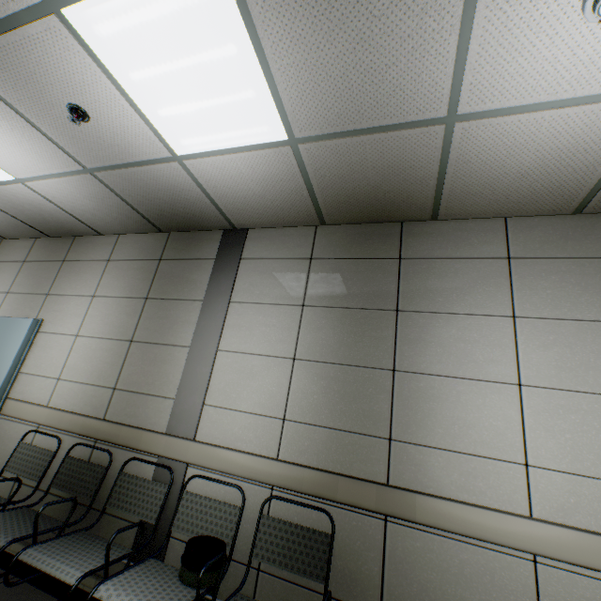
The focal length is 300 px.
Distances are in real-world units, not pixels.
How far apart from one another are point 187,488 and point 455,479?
2006mm

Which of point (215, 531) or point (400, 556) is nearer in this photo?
point (400, 556)

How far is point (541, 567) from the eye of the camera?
168 cm

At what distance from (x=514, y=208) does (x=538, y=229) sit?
10.1 inches

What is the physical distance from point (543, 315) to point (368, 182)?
5.24 feet

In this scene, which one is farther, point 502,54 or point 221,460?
point 221,460

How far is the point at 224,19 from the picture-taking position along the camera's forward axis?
1.49 metres

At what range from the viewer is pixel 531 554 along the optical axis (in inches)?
67.6

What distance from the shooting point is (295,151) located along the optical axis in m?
2.20

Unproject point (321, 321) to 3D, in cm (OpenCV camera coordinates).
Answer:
(18, 18, 262)

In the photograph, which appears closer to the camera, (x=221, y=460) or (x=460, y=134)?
(x=460, y=134)

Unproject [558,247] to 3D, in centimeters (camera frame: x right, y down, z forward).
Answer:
(196, -40, 229)

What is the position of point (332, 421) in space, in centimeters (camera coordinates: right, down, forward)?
(25, 92, 229)

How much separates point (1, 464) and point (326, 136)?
4367 mm

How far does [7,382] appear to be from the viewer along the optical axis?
3.19 metres

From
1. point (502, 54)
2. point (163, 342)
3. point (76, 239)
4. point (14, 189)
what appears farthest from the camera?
point (76, 239)

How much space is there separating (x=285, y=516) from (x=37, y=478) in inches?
92.3

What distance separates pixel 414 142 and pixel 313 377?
6.08 feet

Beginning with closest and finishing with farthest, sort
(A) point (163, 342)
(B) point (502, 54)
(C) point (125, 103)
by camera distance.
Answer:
(B) point (502, 54)
(C) point (125, 103)
(A) point (163, 342)

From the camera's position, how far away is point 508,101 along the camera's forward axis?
1.64m

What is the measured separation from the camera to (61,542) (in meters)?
2.04

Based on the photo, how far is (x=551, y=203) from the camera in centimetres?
226

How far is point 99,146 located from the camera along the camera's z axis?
2.45m
